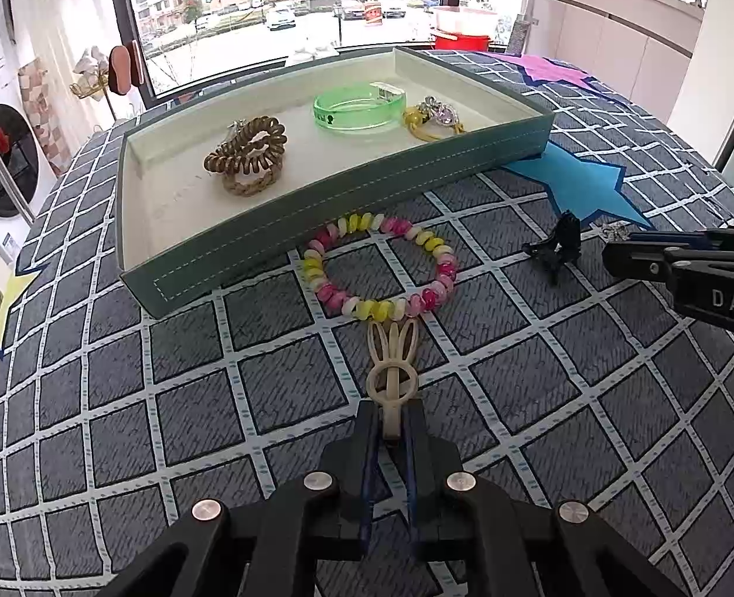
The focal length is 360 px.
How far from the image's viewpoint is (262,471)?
0.117m

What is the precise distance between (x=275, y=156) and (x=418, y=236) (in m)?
0.111

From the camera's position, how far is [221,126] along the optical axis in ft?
0.923

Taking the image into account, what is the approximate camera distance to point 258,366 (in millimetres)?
143

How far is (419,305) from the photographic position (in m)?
0.153

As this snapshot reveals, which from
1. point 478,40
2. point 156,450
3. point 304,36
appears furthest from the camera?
point 304,36

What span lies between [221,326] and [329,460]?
0.310ft

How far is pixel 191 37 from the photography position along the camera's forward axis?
138.3 centimetres

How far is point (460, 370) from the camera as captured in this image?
139mm

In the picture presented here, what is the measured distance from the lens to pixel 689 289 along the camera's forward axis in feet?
0.276

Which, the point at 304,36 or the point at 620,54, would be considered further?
the point at 304,36

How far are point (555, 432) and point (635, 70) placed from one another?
182.0 cm

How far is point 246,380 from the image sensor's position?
0.140 meters

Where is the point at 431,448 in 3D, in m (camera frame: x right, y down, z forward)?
(0.016, 0.039, 0.087)

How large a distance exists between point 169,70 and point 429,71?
6.364 ft

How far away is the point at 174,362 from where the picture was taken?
14.6 centimetres

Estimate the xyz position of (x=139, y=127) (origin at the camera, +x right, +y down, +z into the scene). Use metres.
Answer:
(-0.205, -0.154, 0.250)

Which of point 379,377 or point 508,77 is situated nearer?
point 379,377

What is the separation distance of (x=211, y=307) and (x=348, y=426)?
0.292 feet

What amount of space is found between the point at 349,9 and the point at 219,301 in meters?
2.086

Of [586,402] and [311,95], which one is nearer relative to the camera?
[586,402]

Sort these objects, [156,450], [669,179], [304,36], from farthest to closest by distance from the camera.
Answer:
1. [304,36]
2. [669,179]
3. [156,450]

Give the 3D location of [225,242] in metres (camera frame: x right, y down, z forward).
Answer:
(-0.064, -0.026, 0.154)
